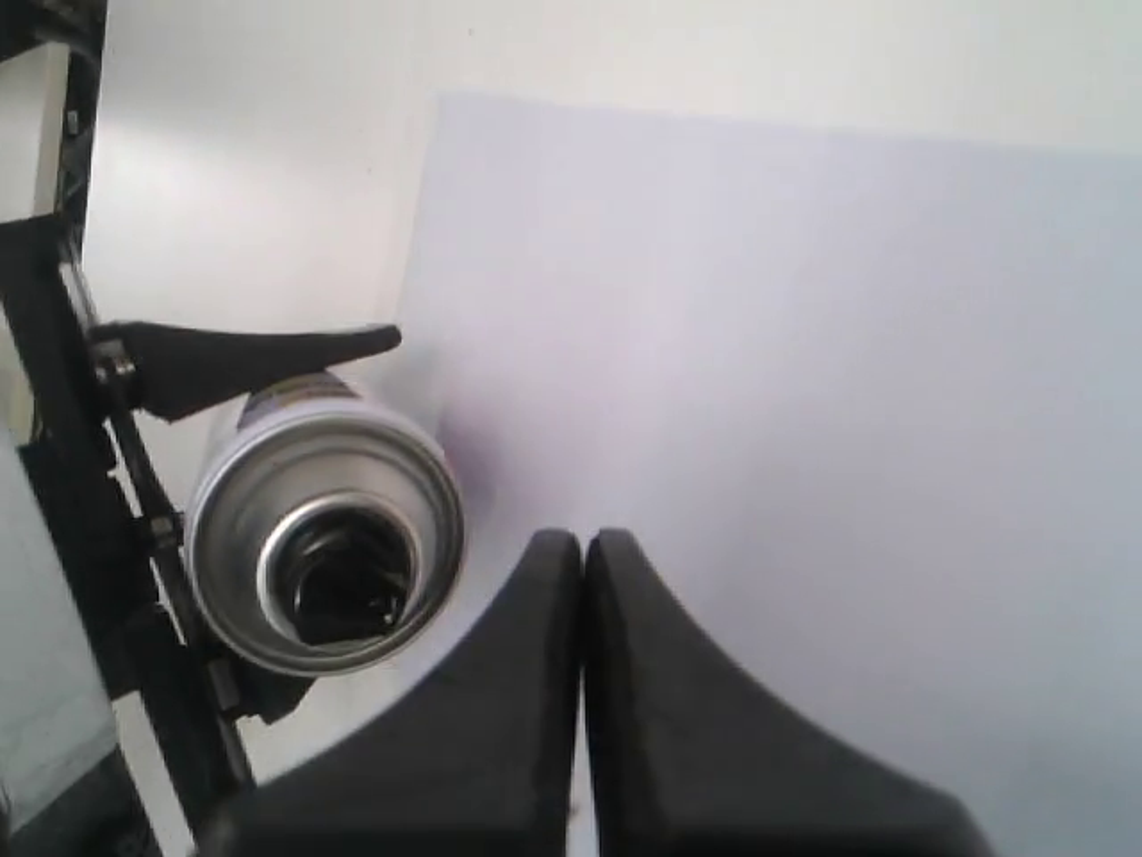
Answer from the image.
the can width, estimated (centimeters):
7.0
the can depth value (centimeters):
21.4
